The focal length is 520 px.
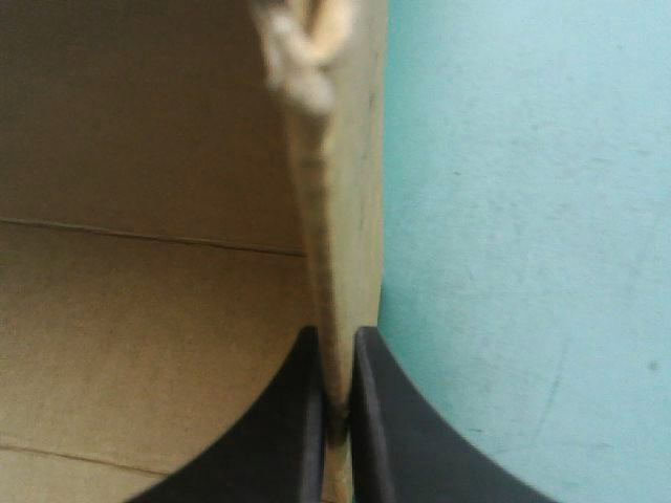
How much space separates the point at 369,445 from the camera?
0.074m

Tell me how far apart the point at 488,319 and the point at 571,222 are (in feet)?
0.202

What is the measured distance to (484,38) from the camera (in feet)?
1.005

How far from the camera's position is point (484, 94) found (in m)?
0.287

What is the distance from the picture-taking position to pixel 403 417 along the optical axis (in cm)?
8.1

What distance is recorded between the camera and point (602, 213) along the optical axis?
0.242 metres

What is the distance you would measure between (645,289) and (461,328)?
78 mm

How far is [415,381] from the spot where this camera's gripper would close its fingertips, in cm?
11.2

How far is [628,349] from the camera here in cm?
21.2

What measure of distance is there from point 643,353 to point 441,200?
10.8cm

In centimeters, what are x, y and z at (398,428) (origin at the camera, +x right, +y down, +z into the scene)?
(1.0, 3.0, 7.8)

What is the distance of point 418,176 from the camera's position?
0.270m

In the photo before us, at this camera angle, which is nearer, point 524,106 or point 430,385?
point 430,385

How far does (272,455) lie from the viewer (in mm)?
70

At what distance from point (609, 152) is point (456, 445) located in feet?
0.744

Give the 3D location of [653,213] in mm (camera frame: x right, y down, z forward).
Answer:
(145, -6, 237)

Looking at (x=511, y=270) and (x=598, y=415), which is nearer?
(x=598, y=415)

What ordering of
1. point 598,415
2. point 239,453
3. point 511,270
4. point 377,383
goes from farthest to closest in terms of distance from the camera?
1. point 511,270
2. point 598,415
3. point 377,383
4. point 239,453

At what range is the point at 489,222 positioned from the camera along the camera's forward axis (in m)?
0.250

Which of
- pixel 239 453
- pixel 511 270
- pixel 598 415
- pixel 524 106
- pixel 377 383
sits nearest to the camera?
pixel 239 453

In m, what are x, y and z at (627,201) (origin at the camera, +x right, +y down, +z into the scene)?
(0.136, -0.012, 0.242)

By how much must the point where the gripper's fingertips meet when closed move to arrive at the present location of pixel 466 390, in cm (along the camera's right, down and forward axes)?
(5.4, 3.6, 9.5)

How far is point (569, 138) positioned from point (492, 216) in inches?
2.32

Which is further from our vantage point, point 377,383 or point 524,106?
point 524,106

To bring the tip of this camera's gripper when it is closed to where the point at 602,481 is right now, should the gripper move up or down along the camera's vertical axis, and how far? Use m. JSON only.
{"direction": "down", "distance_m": 0.062}

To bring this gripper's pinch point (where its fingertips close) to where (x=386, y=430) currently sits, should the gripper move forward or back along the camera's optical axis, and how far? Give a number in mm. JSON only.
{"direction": "back", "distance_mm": 45}

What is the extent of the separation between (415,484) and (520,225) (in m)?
0.203
